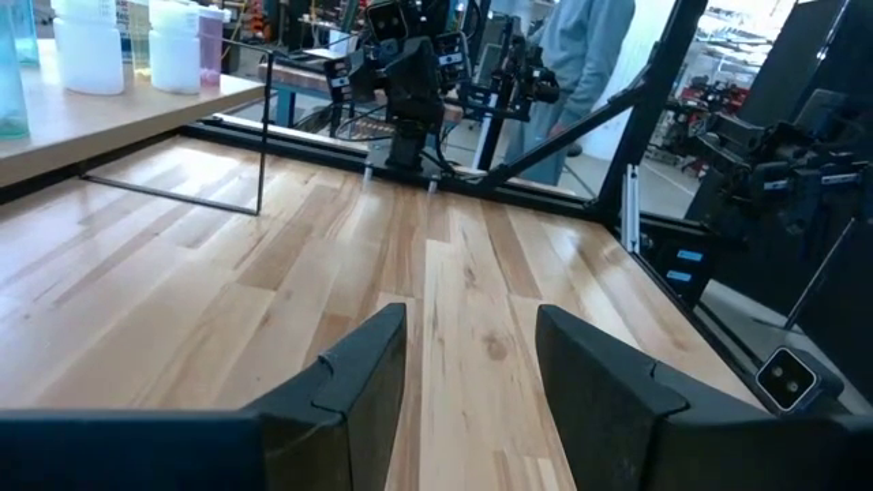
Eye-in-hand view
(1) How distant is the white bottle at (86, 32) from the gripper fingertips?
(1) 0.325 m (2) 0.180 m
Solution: 1
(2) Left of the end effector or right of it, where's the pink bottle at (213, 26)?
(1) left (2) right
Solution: 1
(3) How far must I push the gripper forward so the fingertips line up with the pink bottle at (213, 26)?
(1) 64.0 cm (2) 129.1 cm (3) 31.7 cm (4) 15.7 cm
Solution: 3
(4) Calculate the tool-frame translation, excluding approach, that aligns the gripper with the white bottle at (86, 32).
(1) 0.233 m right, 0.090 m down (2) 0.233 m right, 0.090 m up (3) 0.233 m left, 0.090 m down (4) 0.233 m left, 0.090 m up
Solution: 4
